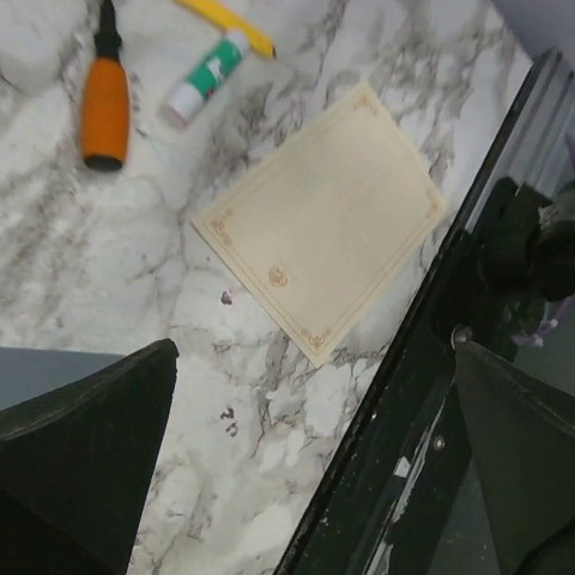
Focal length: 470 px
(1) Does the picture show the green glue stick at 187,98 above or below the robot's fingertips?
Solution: Above
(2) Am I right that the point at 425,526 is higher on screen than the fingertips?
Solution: No
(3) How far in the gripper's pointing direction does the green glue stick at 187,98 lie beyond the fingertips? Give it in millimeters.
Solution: 213 millimeters
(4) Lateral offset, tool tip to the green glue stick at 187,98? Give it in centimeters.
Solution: Left by 9.1 centimeters
